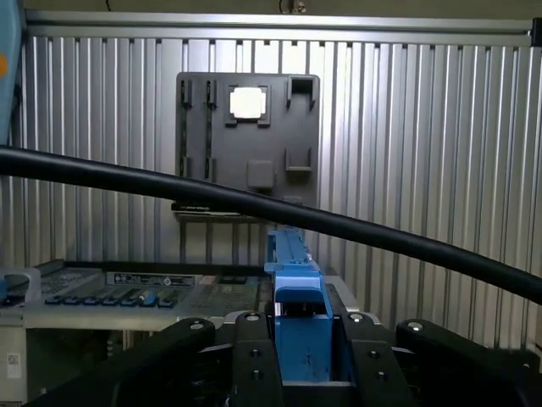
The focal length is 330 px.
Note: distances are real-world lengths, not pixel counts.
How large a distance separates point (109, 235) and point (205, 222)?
0.477 feet

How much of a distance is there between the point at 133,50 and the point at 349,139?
1.126 ft

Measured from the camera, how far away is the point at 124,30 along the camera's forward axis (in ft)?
1.580

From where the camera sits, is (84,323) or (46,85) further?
(46,85)

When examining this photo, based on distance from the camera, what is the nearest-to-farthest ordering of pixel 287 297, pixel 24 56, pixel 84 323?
pixel 287 297 → pixel 84 323 → pixel 24 56

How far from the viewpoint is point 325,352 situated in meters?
0.116

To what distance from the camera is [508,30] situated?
485 millimetres

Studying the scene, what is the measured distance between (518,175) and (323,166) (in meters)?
0.290

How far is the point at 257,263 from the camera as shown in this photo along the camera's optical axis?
0.501 metres

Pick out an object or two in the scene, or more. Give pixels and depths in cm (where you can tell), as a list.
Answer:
- blue rail (298,289): 11.9 cm
- black cable (255,204)

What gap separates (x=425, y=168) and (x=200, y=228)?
34.7cm

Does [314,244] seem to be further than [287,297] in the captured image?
Yes

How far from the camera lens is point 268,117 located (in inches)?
18.59

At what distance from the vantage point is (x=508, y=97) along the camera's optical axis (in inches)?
19.12

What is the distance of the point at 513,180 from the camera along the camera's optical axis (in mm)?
488

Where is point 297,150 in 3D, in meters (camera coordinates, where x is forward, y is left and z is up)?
(0.482, -0.039, 0.082)

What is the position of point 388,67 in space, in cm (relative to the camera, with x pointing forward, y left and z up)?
(48.4, -17.2, 20.4)

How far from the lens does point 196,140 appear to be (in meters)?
0.480
